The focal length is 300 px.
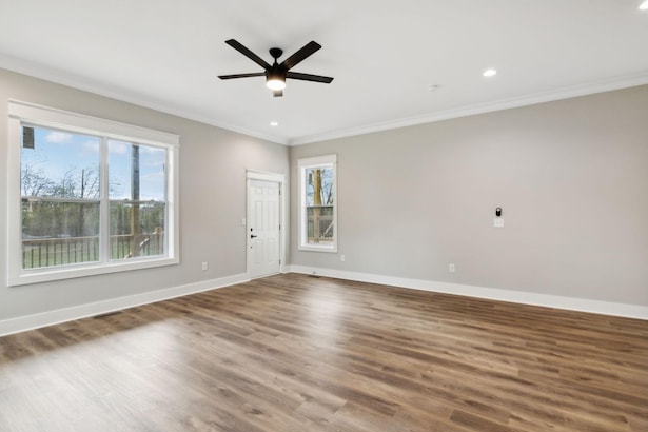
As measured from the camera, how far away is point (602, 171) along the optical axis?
3909 mm

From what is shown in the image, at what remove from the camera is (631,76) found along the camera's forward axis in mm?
3663

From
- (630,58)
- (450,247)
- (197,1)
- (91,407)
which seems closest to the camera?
(91,407)

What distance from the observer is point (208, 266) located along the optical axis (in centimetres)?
515

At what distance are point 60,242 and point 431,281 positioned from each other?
17.4ft

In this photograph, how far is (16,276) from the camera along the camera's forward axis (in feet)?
10.5

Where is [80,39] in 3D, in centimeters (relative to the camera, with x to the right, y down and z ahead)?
(-233, -169, 283)

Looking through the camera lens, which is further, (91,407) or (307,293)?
(307,293)

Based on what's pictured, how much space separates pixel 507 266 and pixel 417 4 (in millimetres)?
3749

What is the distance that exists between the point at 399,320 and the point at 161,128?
438 centimetres

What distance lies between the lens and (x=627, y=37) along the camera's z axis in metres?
2.88

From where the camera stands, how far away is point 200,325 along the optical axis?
3.47m

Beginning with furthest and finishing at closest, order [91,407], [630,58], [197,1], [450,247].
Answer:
[450,247] > [630,58] > [197,1] > [91,407]

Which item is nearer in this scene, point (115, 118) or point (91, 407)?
point (91, 407)

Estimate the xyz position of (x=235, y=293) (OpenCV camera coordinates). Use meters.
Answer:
(-1.46, 1.27, 4.91)

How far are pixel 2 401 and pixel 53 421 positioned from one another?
1.79ft

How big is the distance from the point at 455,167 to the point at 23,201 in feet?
19.0

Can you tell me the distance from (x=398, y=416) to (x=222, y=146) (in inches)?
193

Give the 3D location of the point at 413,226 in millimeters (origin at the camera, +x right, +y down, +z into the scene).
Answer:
(1566, 174, 5276)

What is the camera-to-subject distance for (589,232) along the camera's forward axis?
3976 mm

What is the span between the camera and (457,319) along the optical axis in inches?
145

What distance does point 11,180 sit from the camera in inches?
126
